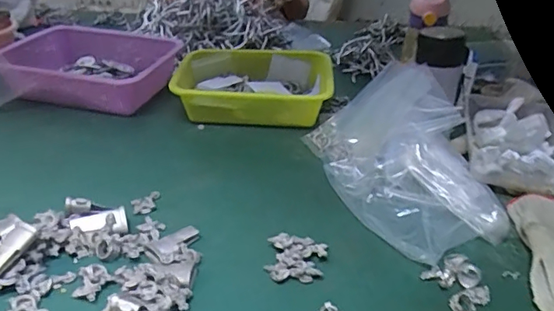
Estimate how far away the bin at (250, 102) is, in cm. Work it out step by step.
Edges: (168, 85), (334, 89)
Physical size ≈ 29.0 cm
Size in pixels = sqrt((334 - 168)^2 + (89 - 85)^2) = 166 px
Focal length ≈ 490 px
Distance from the camera = focal length * physical size / size in pixels = 490 * 29.0 / 166 = 85.6 cm
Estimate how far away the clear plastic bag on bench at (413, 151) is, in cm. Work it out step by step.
Edges: (371, 80), (497, 244)
Physical size ≈ 28.0 cm
Size in pixels = sqrt((497 - 371)^2 + (244 - 80)^2) = 207 px
Distance from the camera = focal length * physical size / size in pixels = 490 * 28.0 / 207 = 66.3 cm
